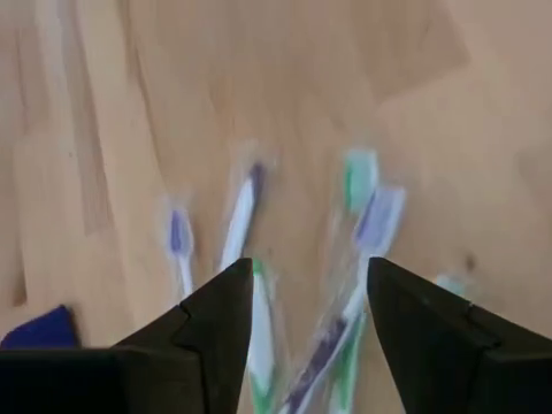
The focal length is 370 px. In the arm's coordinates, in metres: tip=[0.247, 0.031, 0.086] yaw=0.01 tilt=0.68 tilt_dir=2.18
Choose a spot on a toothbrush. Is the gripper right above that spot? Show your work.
Toothbrush: pixel (377, 225)
Spot straight below the gripper: (364, 274)
Gap right in the image ≈ 0.007 m
Gap up in the image ≈ 0.024 m
Image right, in the arm's axes = (cos(yaw), sin(yaw)) = (cos(0.01), sin(0.01)) = (1.000, 0.010)
Image up, in the arm's axes = (-sin(yaw), cos(yaw)) = (-0.010, 1.000)
Move = gap right × image right + gap up × image up = 0.007 × (1.000, 0.010) + 0.024 × (-0.010, 1.000) = (0.007, 0.024) m
Target = tip + move = (0.247, 0.031) + (0.007, 0.024) = (0.254, 0.055) m
Distance to move = √(0.007² + 0.024²) = 0.025 m
Lined up (within 0.02 m)? 0.025 ≥ 0.02, so no
